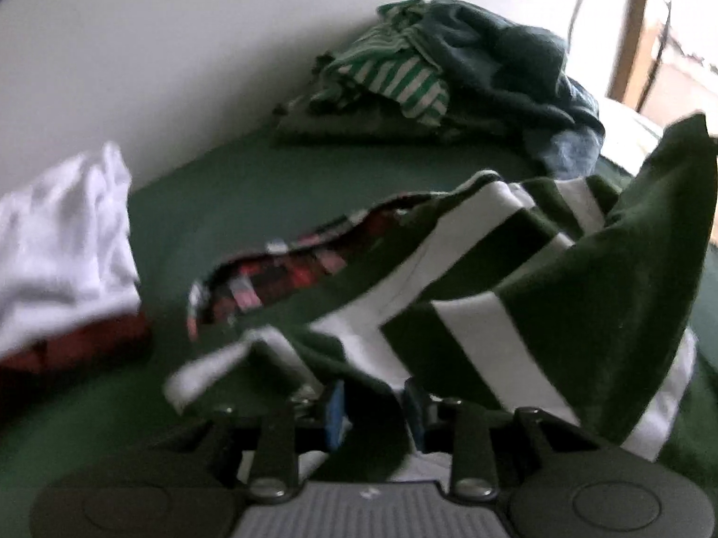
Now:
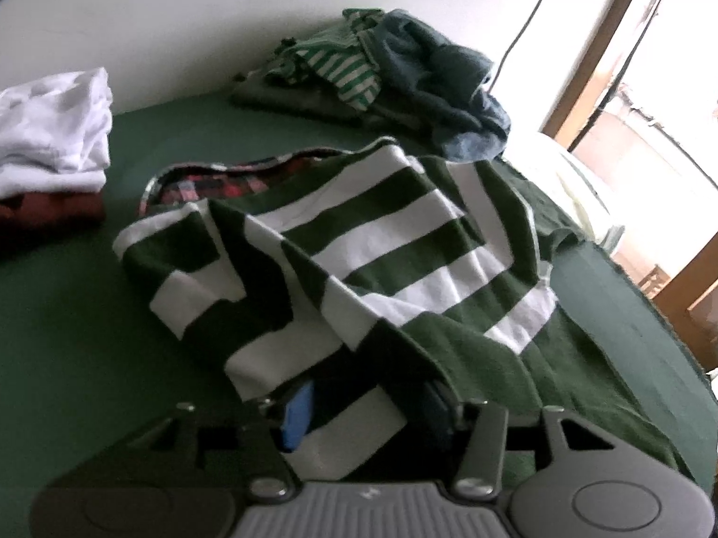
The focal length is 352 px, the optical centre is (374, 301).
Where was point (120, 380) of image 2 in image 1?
out of view
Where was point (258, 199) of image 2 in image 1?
[338, 284]
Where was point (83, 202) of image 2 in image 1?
[122, 326]
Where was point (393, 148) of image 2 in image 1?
[497, 185]
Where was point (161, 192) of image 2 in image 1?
[211, 301]
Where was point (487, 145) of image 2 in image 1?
[588, 145]
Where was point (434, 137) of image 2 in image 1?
[527, 143]
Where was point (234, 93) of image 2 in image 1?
[279, 130]
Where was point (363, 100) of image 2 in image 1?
[434, 113]
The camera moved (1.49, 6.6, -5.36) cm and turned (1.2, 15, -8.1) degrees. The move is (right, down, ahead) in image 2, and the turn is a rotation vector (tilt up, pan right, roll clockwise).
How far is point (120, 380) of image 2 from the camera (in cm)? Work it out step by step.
Same point in image 1: out of view, so can't triangulate
Depth ≈ 15.1 cm
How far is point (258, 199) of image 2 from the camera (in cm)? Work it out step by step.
Same point in image 1: (338, 284)
Lens distortion: too large to triangulate
Depth ≈ 25.5 cm
